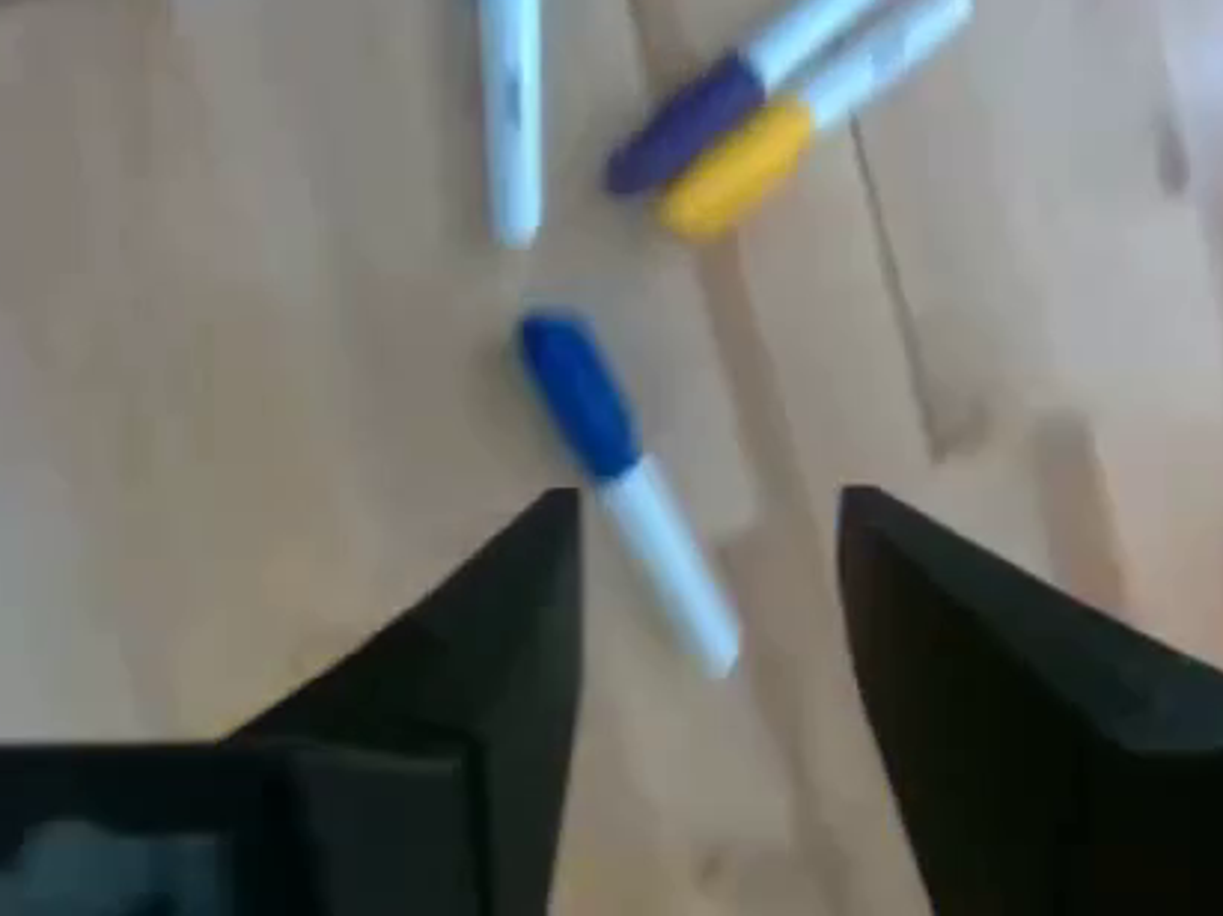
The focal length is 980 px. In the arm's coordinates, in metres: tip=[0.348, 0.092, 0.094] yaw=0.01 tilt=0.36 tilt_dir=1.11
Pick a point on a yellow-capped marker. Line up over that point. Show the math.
Yellow-capped marker: at (733, 176)
Where the gripper would land: (607, 451)
Gap right in the picture ~ 0.026 m
Gap up in the picture ~ 0.058 m
Picture right, in the arm's axes = (cos(yaw), sin(yaw)) = (cos(0.01), sin(0.01)) = (1.000, 0.010)
Picture up, in the arm's axes = (-sin(yaw), cos(yaw)) = (-0.010, 1.000)
Move = gap right * picture right + gap up * picture up = 0.026 * (1.000, 0.010) + 0.058 * (-0.010, 1.000) = (0.025, 0.058) m
Goal = tip + move = (0.348, 0.092) + (0.025, 0.058) = (0.373, 0.150) m
Length of the move = sqrt(0.025**2 + 0.058**2) = 0.063 m
Lined up before the move (within 0.02 m)? 0.063 >= 0.02, so no
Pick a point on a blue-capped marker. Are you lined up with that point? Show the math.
Blue-capped marker: at (566, 367)
Where the gripper would land: (607, 451)
Gap right in the picture ~ -0.009 m
Gap up in the picture ~ 0.018 m
Picture right, in the arm's axes = (cos(yaw), sin(yaw)) = (cos(0.01), sin(0.01)) = (1.000, 0.010)
Picture up, in the arm's axes = (-sin(yaw), cos(yaw)) = (-0.010, 1.000)
Move = gap right * picture right + gap up * picture up = -0.009 * (1.000, 0.010) + 0.018 * (-0.010, 1.000) = (-0.009, 0.018) m
Goal = tip + move = (0.348, 0.092) + (-0.009, 0.018) = (0.339, 0.110) m
Length of the move = sqrt((-0.009)**2 + 0.018**2) = 0.02012 m
Lined up (within 0.02 m)? 0.02012 >= 0.02, so no
